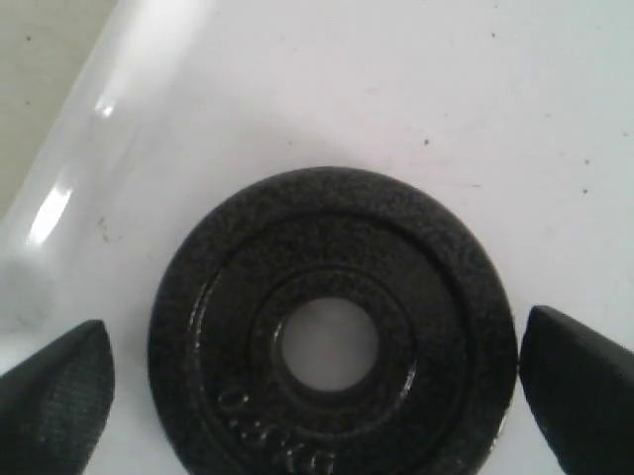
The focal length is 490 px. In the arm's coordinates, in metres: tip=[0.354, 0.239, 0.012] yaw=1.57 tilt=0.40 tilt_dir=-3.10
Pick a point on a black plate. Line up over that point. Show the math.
Black plate: pixel (332, 332)
Where the gripper would land: (313, 336)
Gap right in the picture ≈ 0.005 m
Gap up in the picture ≈ 0.002 m
Picture right, in the arm's axes = (cos(yaw), sin(yaw)) = (cos(1.57), sin(1.57)) = (0.001, 1.000)
Picture up, in the arm's axes = (-sin(yaw), cos(yaw)) = (-1.000, 0.001)
Move = gap right × picture right + gap up × picture up = 0.005 × (0.001, 1.000) + 0.002 × (-1.000, 0.001) = (-0.002, 0.005) m
Target = tip + move = (0.354, 0.239) + (-0.002, 0.005) = (0.352, 0.244) m
Distance to move = √((-0.002)² + 0.005²) = 0.005 m
Lined up already (within 0.02 m)? 0.005 < 0.02, so yes
